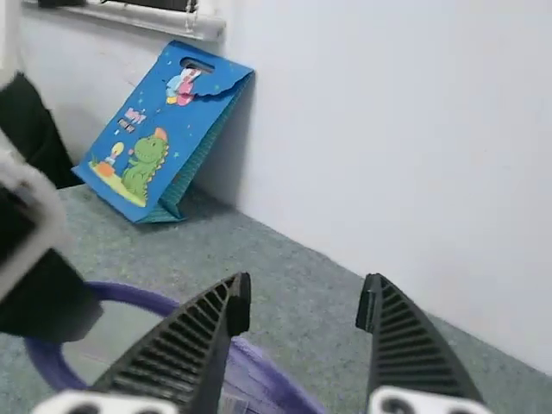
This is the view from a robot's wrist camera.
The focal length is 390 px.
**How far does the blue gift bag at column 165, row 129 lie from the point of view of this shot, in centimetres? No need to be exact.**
From the lens, the blue gift bag at column 165, row 129 is about 56 cm away.

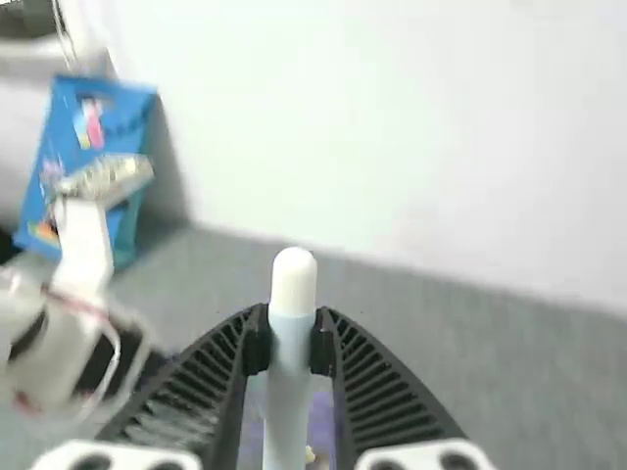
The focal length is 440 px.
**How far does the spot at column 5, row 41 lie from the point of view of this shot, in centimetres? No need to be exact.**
From the lens, the spot at column 5, row 41 is about 75 cm away.

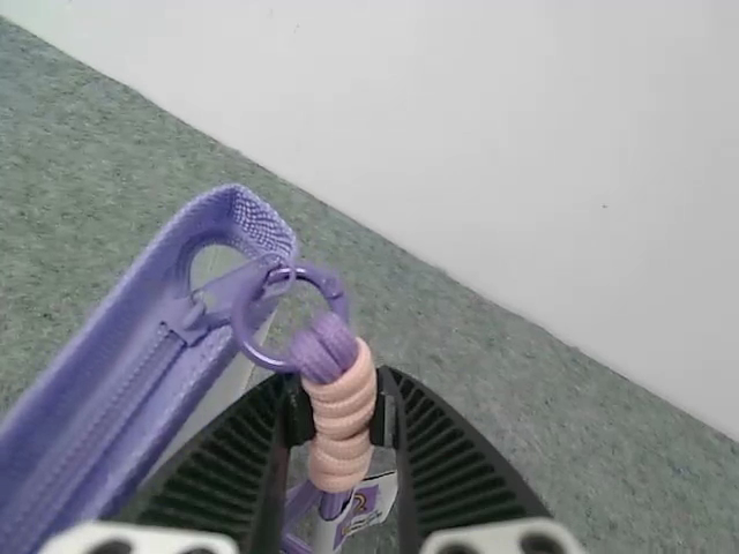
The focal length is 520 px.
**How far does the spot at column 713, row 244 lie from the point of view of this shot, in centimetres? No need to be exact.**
From the lens, the spot at column 713, row 244 is about 40 cm away.

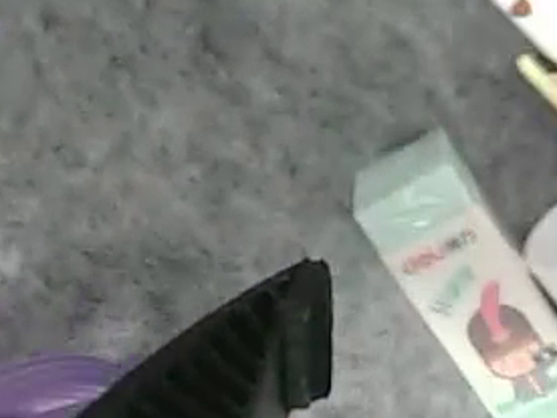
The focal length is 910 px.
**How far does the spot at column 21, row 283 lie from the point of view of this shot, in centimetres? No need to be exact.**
From the lens, the spot at column 21, row 283 is about 16 cm away.

